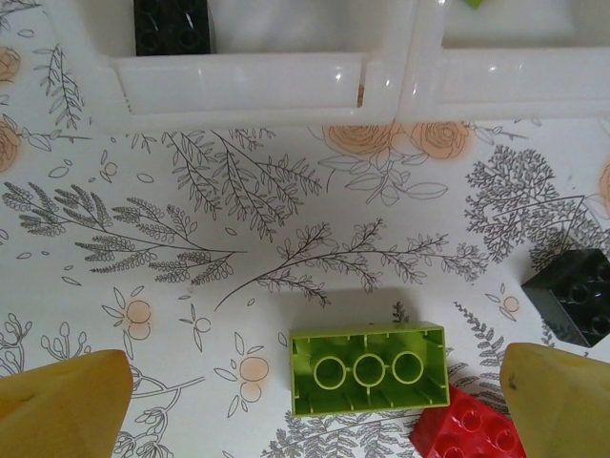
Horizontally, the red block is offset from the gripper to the right.
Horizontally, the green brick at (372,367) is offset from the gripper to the right.
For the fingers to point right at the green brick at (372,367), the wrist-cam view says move down.
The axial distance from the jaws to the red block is 3.2 cm.
